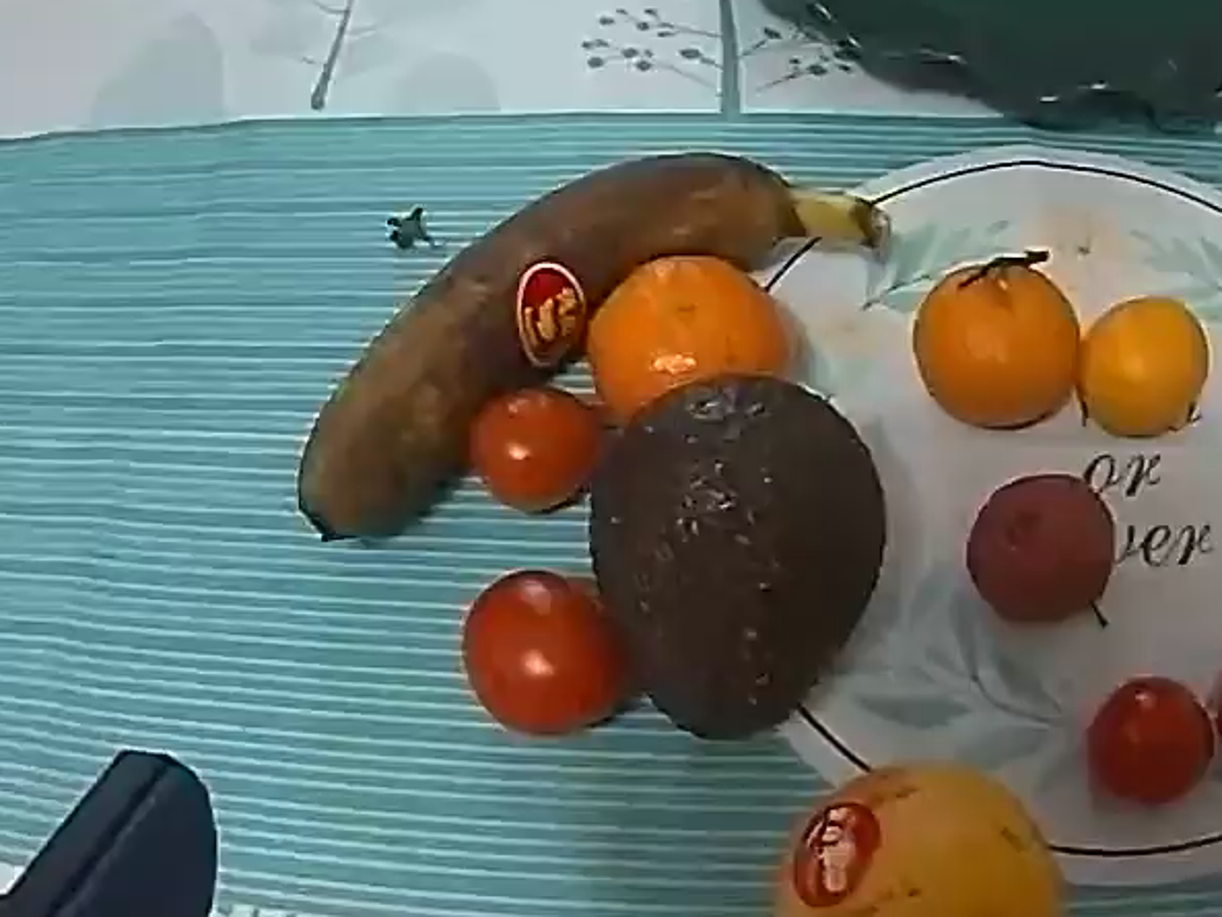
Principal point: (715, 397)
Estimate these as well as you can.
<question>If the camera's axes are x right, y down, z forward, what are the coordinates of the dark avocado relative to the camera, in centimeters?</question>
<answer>(0.5, 1.9, 24.2)</answer>
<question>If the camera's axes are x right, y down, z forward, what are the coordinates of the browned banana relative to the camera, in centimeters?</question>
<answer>(-5.0, -2.3, 29.3)</answer>
